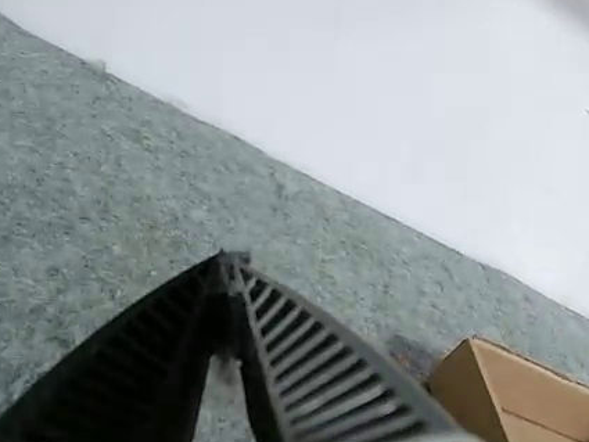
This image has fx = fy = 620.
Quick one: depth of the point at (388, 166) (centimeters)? 51.3 cm
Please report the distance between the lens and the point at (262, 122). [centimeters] 47.9 cm
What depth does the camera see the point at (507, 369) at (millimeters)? 388 mm
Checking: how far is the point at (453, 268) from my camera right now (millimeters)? 536 mm
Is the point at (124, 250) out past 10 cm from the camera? Yep
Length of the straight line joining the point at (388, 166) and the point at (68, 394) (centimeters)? 44.4 cm
